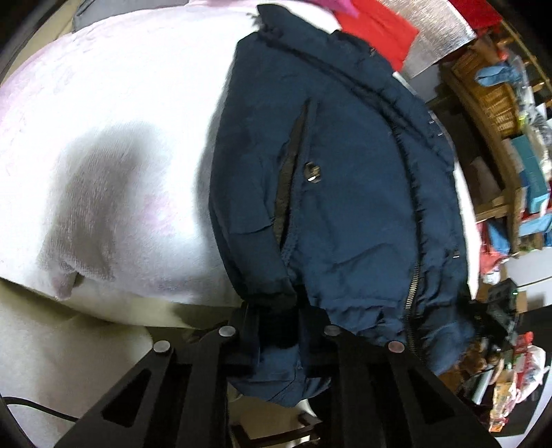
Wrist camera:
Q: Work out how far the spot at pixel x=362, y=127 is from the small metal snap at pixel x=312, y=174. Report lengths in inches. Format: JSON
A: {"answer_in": 4.3}
